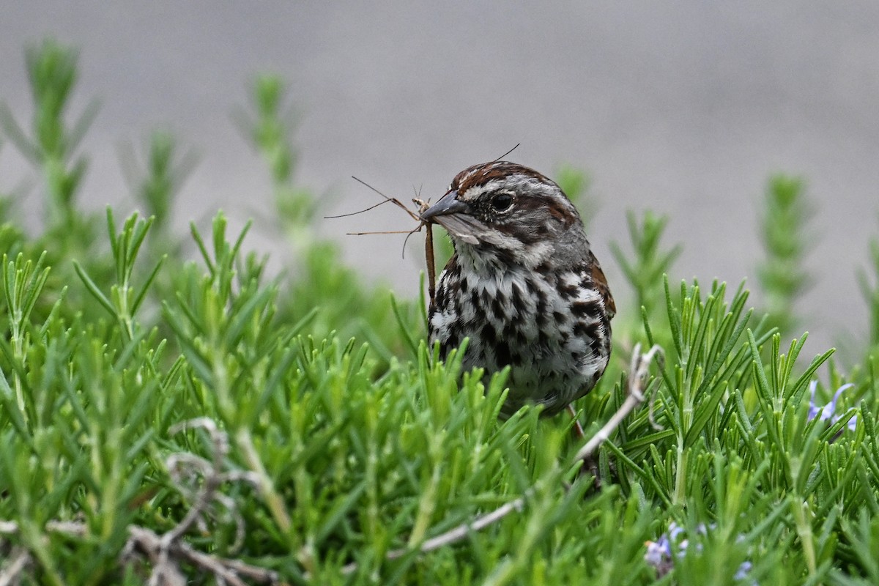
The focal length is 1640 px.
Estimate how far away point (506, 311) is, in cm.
40.7
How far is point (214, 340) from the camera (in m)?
0.26
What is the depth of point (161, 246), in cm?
48.5
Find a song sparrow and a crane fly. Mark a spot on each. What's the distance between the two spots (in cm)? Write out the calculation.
Song sparrow: at (521, 286), depth ≈ 41.6 cm
Crane fly: at (408, 233), depth ≈ 41.6 cm
Difference across the image ≈ 3.2 cm
Depth difference = 41.6 - 41.6 = 0.0 cm
Distance = √(difference across the image² + depth difference²) = √(3.2² + 0.0²) = 3.2 cm
